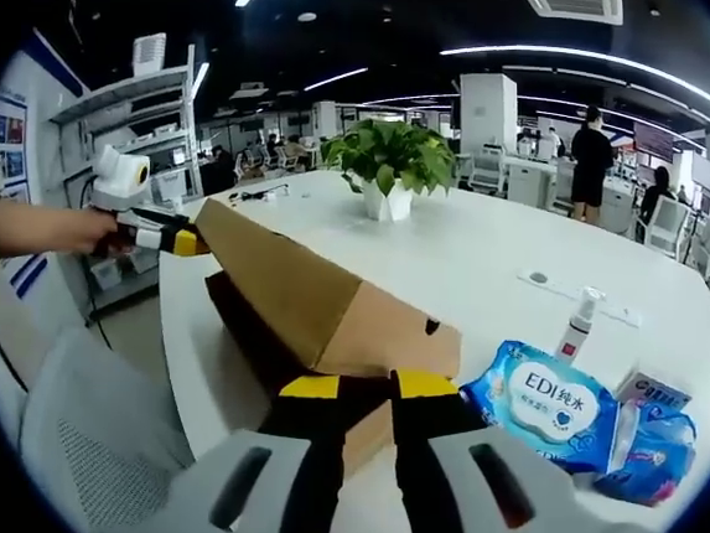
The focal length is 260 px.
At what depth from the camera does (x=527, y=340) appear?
0.970ft

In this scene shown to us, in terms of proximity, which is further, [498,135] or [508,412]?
[498,135]

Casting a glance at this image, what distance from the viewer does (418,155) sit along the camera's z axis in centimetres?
61.2

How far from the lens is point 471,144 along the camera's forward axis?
15.355 ft

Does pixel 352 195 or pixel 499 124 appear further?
pixel 499 124

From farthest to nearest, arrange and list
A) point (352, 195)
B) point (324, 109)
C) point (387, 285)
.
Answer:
1. point (324, 109)
2. point (352, 195)
3. point (387, 285)

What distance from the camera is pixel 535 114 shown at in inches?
174.56

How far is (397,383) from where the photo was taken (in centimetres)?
9.4

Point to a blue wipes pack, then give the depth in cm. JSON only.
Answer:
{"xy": [549, 402], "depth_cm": 17.3}

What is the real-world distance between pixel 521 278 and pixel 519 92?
667.1 centimetres

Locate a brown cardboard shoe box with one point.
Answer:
(238, 321)

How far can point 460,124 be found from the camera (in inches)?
189.15

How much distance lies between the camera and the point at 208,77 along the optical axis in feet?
11.747

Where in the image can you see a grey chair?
[82, 446]

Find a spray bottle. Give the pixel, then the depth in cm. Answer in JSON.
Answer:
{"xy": [578, 321], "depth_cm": 19.4}

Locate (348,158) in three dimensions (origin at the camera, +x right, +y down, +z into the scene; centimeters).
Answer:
(-1.9, -28.6, 64.8)

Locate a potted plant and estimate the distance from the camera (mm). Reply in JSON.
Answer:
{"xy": [390, 167], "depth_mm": 595}

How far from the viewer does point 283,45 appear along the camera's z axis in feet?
9.834

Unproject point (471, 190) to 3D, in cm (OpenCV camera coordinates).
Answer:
(153.5, -100.4, 310.4)

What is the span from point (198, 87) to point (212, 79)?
0.358 metres

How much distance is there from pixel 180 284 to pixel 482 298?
60.3 centimetres

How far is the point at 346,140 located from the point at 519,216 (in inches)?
24.42
